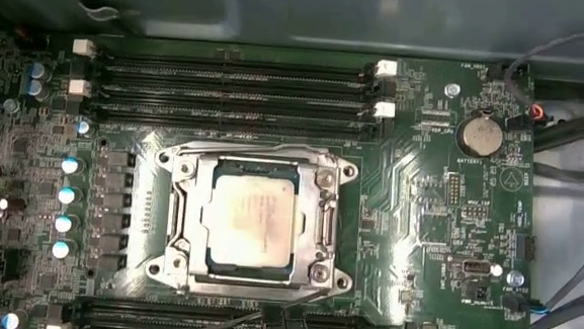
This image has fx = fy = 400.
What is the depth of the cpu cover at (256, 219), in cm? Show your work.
Actual size ≈ 8.2 cm
Opposite edges: (169, 215), (336, 224)
Size in pixels = √((336 - 169)² + (224 - 215)²) = 167 px
Depth = focal length × actual size / size in pixels = 400 × 8.2 / 167 = 19.6 cm
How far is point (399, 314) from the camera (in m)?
0.20
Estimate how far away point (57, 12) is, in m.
0.19
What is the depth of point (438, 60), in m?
0.21
